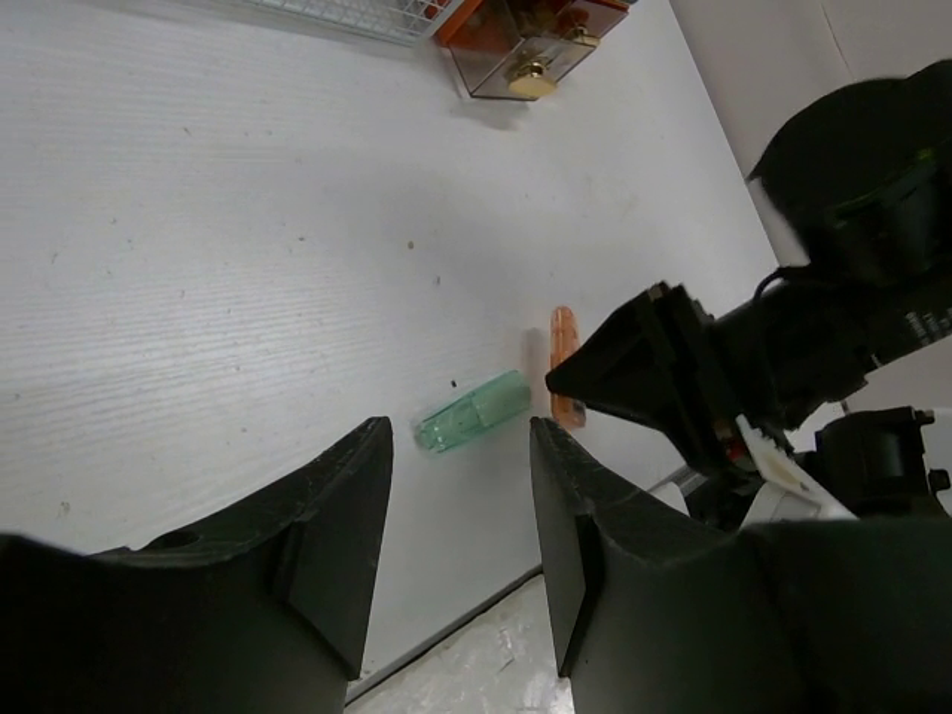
The physical width of the brass knob at pixel (530, 82) comes out to 2.6 cm.
The estimated width of the small green translucent tube is 2.3 cm.
Comparing the brass knob at pixel (530, 82) with the small green translucent tube, the object at greater depth is the brass knob.
